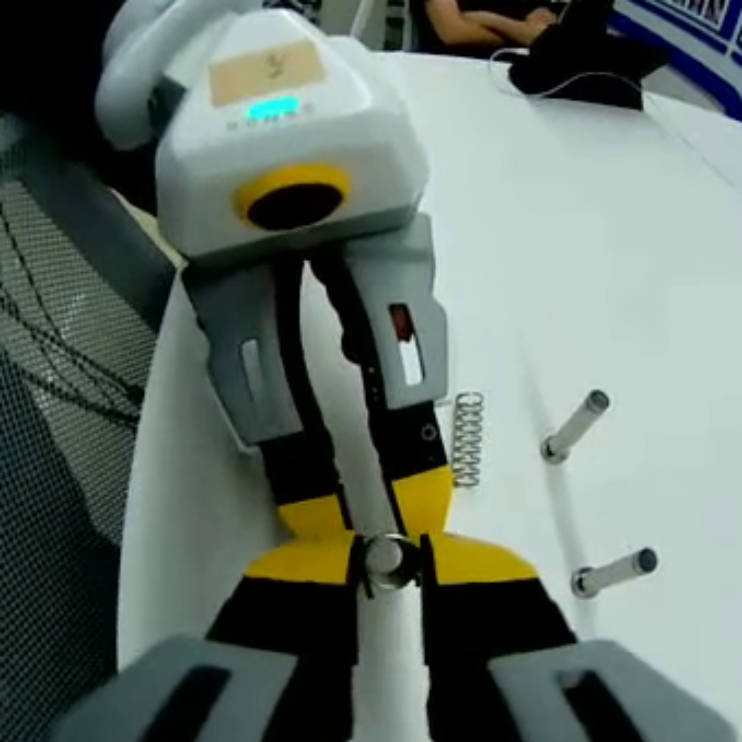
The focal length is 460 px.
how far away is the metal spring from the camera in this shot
About 9.3 inches.
